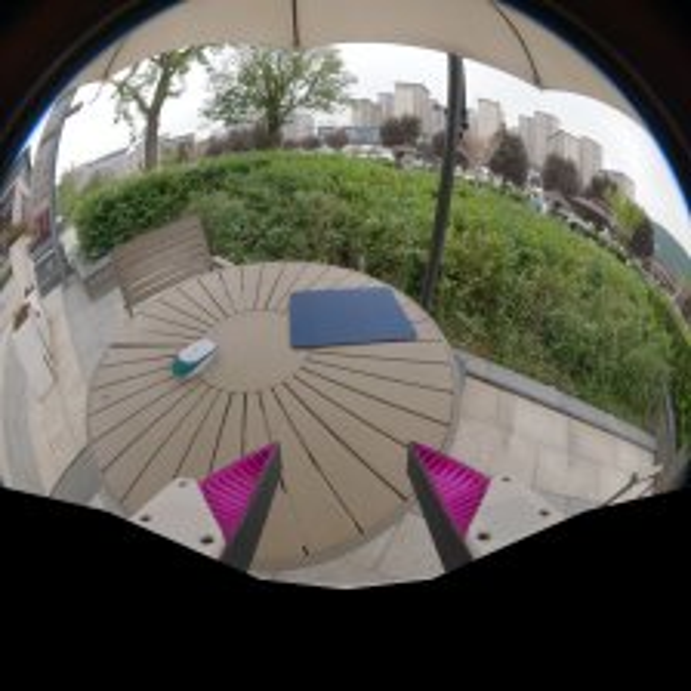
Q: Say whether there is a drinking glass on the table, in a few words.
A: No, there isn't one.
Q: From the camera's viewpoint, is the mouse located at (195, 359) closer in than the slatted wooden chair located at (161, 260)?
A: Yep.
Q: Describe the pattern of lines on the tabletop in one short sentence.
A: Dark lines radiate outward from a plain central disc.
Q: Tell me the distance from the viewpoint to the dark blue mat located at (353, 316). [cm]
A: 57.5 cm, roughly.
Q: Can you tell me whether the round desk located at (294, 417) or the surface at (510, 402) is closer to the camera?
A: The round desk located at (294, 417) is nearer the lens.
Q: How far from the round desk located at (294, 417) is the mouse located at (195, 359) in cm?
A: Around 20.7 cm.
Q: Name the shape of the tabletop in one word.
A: Round
